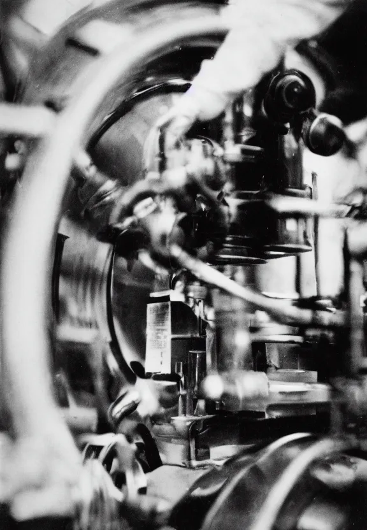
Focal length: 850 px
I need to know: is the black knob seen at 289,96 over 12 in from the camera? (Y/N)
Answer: Y
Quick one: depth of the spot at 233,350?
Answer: Along the camera's viewing axis, the spot at 233,350 is 24.8 in out.
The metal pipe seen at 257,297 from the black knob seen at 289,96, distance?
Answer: The vector from the metal pipe seen at 257,297 to the black knob seen at 289,96 has a length of 6.1 in.
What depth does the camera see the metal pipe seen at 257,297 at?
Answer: The metal pipe seen at 257,297 sits 25.5 in from the camera.
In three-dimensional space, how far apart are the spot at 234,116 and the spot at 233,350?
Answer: The distance of the spot at 234,116 from the spot at 233,350 is about 6.9 in.
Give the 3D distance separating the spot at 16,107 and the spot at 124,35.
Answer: The distance of the spot at 16,107 from the spot at 124,35 is about 3.8 in.
